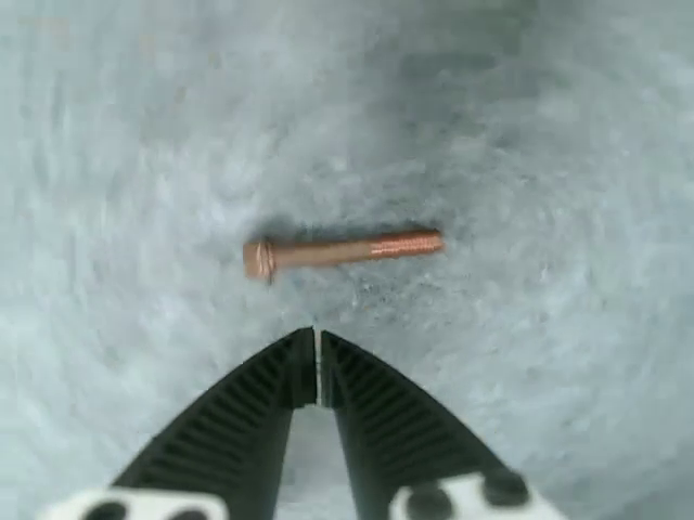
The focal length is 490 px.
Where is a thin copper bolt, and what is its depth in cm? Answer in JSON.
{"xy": [264, 257], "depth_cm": 19.0}
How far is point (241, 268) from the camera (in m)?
0.197
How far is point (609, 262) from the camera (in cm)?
20.1
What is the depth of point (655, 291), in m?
0.207
